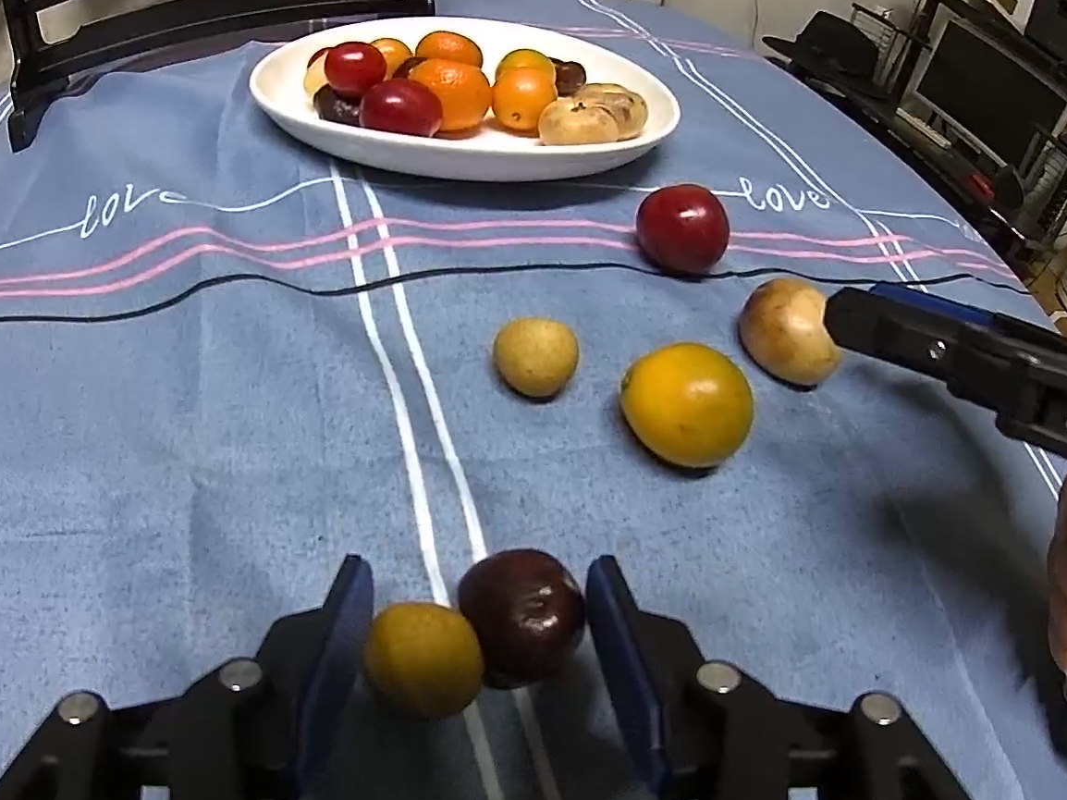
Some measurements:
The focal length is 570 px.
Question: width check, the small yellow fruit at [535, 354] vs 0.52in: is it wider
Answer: yes

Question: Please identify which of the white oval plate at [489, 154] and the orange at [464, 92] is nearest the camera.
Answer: the white oval plate

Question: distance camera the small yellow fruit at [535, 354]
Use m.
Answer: 0.174m

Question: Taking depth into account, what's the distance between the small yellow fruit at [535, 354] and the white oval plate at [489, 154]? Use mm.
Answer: 104mm

